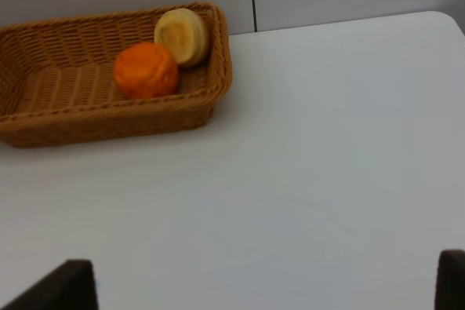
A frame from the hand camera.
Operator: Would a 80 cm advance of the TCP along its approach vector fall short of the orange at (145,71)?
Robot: nope
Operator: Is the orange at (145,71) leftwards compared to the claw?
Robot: yep
